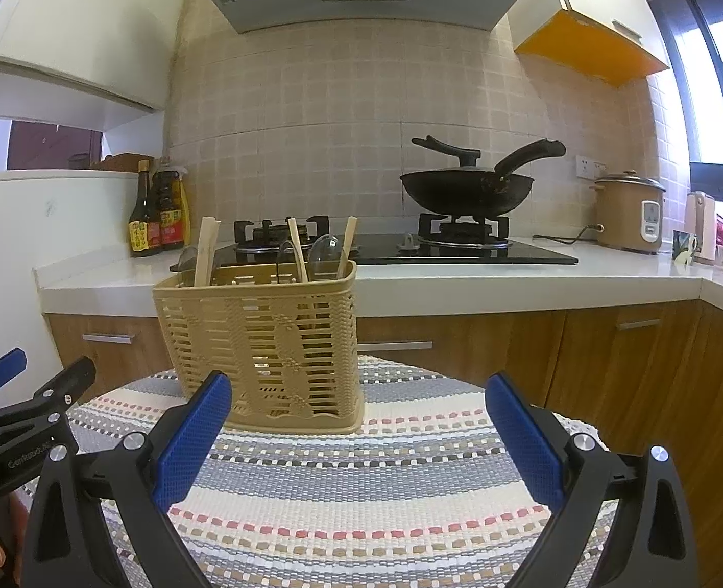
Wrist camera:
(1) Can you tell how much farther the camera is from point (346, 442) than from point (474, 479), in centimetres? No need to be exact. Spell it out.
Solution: Five centimetres
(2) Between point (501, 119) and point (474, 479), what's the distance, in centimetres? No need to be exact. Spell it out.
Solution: One hundred five centimetres
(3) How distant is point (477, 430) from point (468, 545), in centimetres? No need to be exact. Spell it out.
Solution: Twelve centimetres
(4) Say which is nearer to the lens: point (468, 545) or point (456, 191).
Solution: Point (468, 545)
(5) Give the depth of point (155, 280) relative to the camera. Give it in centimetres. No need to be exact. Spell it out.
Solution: Forty-one centimetres
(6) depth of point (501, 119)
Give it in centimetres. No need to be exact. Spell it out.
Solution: Eighty-six centimetres
